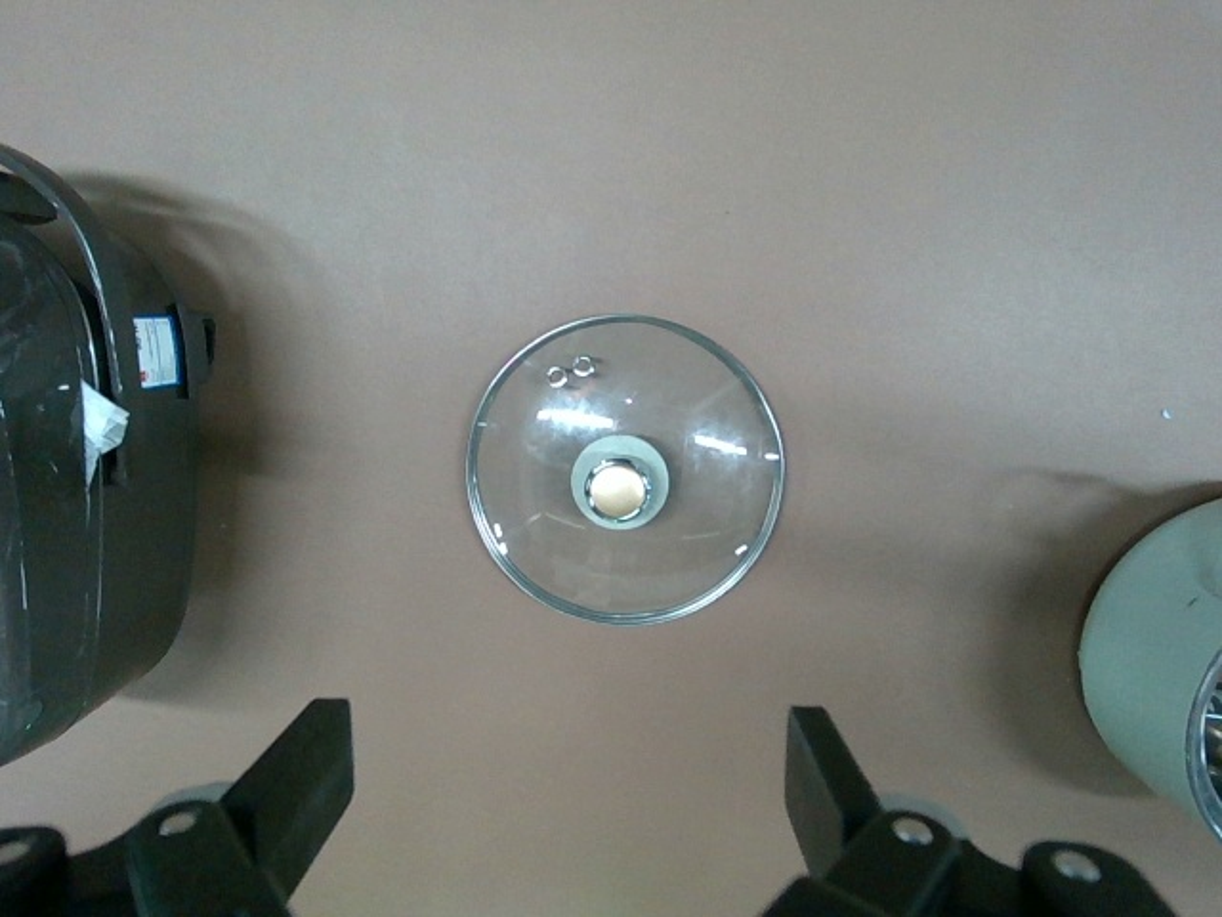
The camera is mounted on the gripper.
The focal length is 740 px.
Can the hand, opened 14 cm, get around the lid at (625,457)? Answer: No.
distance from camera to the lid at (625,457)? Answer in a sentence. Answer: Seen from the camera, the lid at (625,457) lies at a depth of 51.7 cm.
